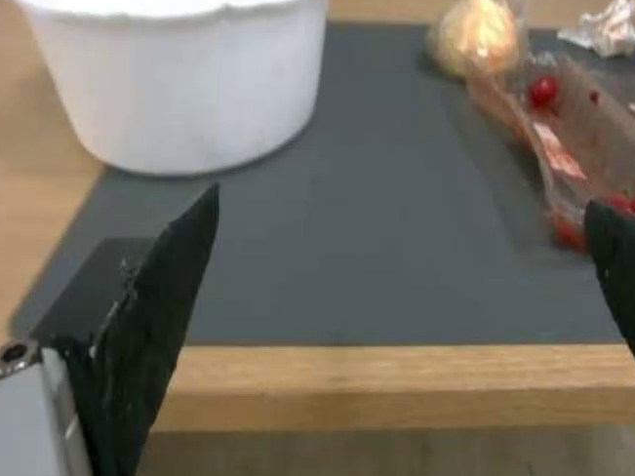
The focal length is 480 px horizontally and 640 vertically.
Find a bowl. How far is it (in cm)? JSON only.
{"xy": [175, 38], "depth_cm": 26.6}
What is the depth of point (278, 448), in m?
1.099
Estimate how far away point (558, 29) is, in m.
0.570
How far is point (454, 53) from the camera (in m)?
0.437
